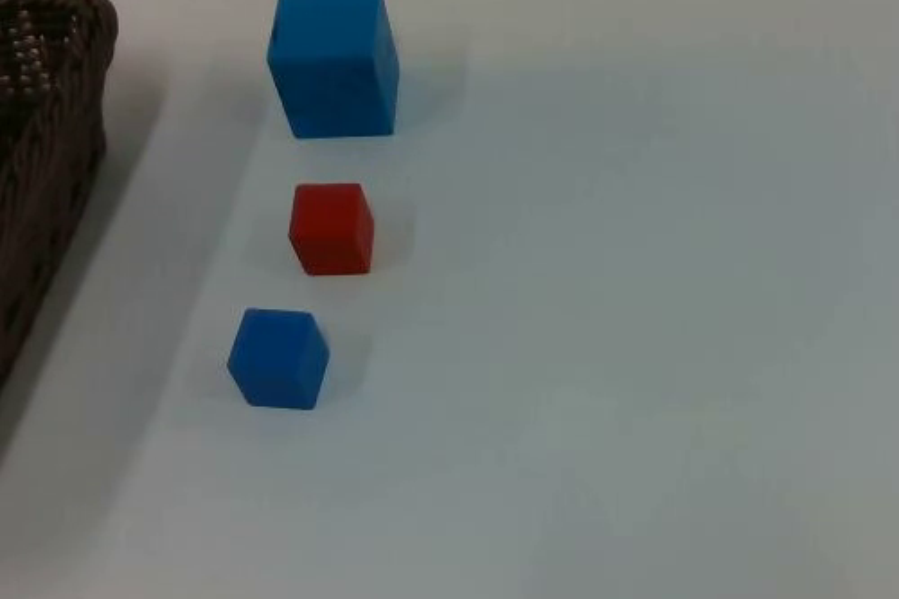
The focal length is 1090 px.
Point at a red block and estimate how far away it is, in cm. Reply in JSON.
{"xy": [333, 229], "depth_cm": 47.8}
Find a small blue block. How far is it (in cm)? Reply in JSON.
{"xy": [277, 364], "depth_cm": 44.1}
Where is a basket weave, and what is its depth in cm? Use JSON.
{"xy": [58, 27], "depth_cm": 49.6}
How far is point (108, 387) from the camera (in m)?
0.473
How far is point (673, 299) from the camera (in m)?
0.480
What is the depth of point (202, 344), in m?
0.484
